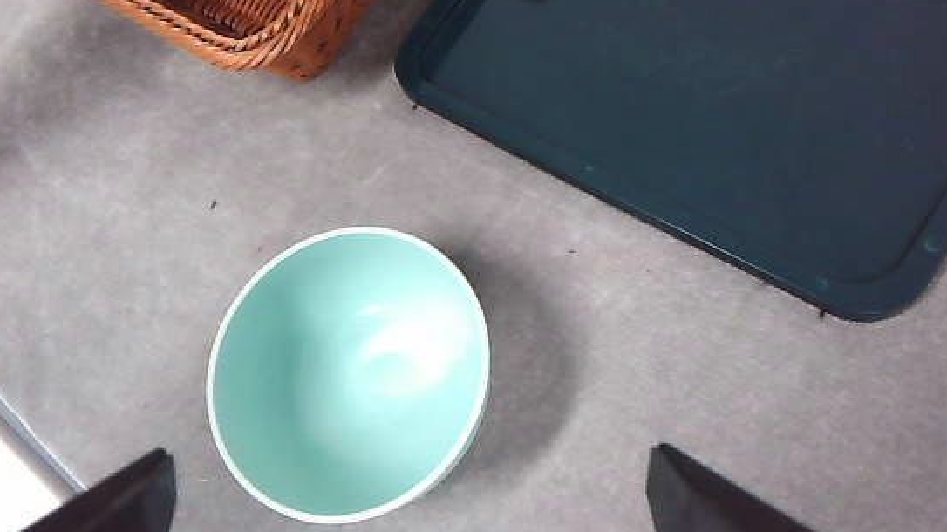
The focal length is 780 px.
Measured left/right from the fingertips, the pale turquoise ceramic bowl located at (347, 372) sits thirty millimetres to the left.
The axial distance from the jaws to the pale turquoise ceramic bowl located at (347, 372) is two hundred twenty-two millimetres.
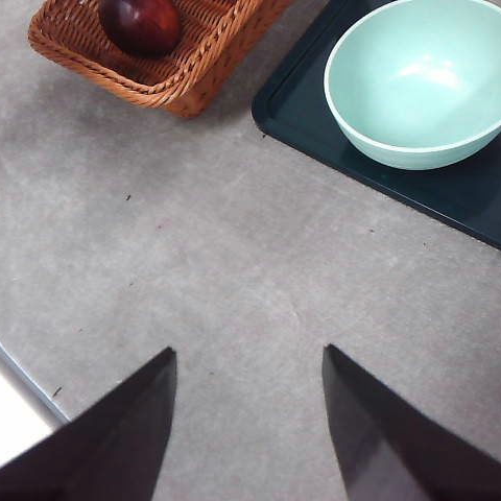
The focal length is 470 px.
Measured left/right from the fingertips, the basket located at (179, 72) sits fifty millimetres to the left.
The axial distance from the jaws to the bowl located at (430, 78) is two hundred sixty millimetres.
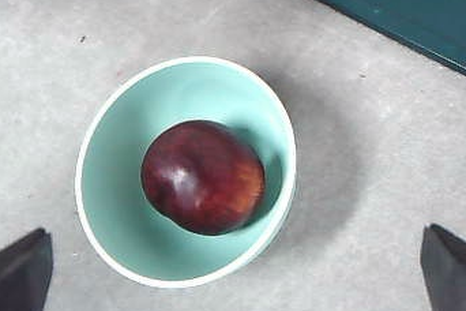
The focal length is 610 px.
Measured left/right from the fingertips, the plum located at (202, 175) sits eighteen millimetres to the left.
The axial distance from the jaws to the teal bowl located at (106, 205) is one hundred eighty-nine millimetres.
